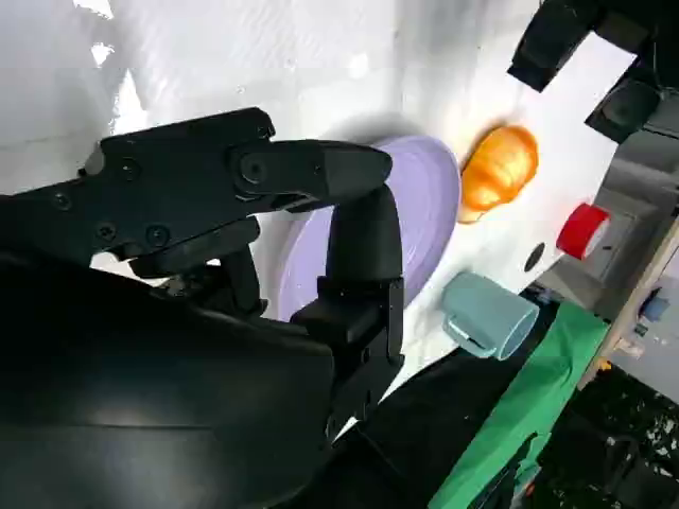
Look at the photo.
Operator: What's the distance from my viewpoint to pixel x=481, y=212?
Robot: ~41.5 cm
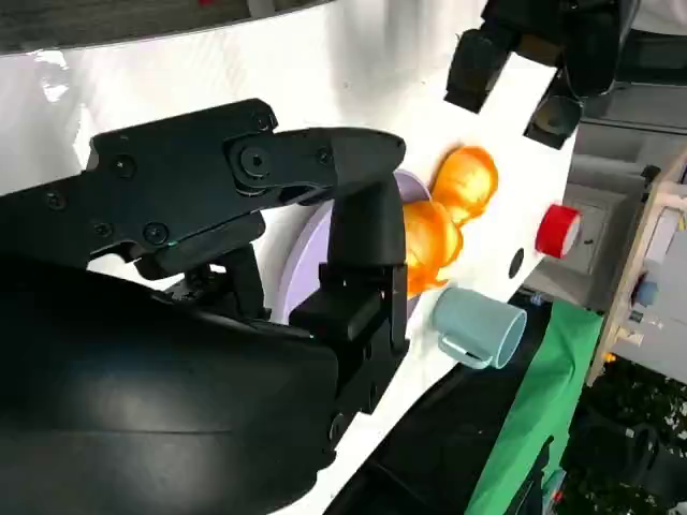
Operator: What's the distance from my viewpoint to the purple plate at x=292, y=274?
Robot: ~28.0 cm
